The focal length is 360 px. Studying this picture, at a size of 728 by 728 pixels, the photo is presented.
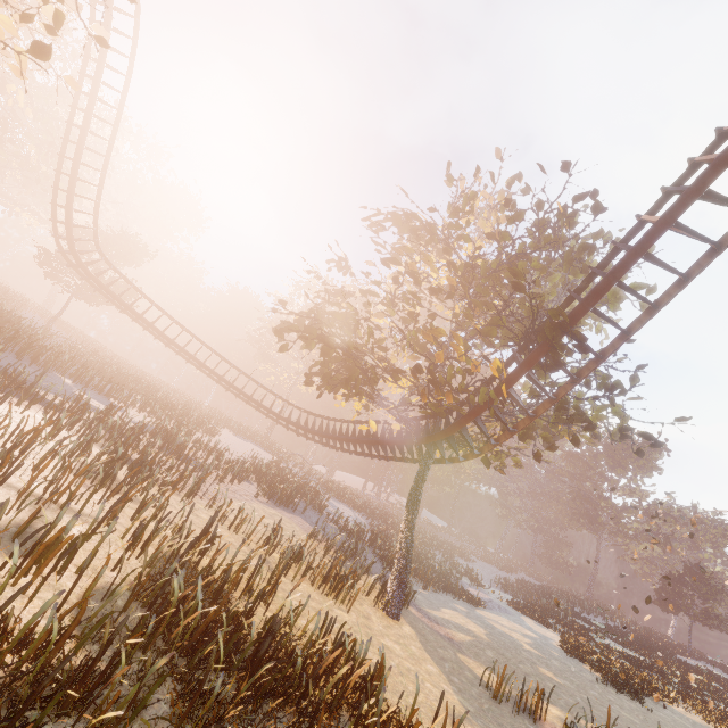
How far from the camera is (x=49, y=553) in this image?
6.20m

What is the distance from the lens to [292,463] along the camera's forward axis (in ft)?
148

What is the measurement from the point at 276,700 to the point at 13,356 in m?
19.2

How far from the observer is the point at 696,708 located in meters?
18.9

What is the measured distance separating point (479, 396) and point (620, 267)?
5432 millimetres

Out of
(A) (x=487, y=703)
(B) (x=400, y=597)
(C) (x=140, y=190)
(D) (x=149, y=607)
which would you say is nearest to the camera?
(D) (x=149, y=607)

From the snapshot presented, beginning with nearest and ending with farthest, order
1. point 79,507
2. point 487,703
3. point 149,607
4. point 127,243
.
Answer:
point 149,607 < point 79,507 < point 487,703 < point 127,243

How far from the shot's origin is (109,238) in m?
33.2

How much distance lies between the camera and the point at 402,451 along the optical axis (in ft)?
62.3

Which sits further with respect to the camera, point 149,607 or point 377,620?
point 377,620

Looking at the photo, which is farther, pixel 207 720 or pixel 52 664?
pixel 207 720

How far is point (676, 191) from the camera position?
978 centimetres

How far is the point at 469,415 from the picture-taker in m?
13.4

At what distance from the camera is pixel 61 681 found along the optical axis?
4590 mm

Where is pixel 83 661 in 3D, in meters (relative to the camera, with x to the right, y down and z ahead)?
(-4.01, 4.25, 5.20)

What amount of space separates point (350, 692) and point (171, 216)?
6778 centimetres

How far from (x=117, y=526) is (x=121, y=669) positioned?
5.15 m

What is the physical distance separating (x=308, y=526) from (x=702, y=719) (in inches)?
849

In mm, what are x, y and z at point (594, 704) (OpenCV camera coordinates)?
(9289, 13739, 14680)

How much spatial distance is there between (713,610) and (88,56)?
69.3 m

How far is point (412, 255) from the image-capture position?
16.8 meters

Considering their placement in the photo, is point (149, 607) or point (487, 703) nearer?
point (149, 607)

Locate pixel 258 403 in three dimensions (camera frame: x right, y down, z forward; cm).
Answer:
(-855, 319, 2959)
